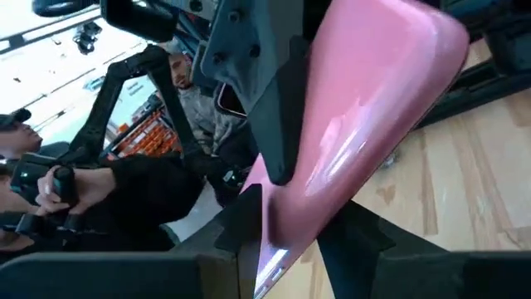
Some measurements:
in-hand camera vertical offset from the tool axis to the pink phone at pixel (390, 46): 5.7 centimetres up.
the pink phone at pixel (390, 46) L-R distance from jaws: 1.8 centimetres right.
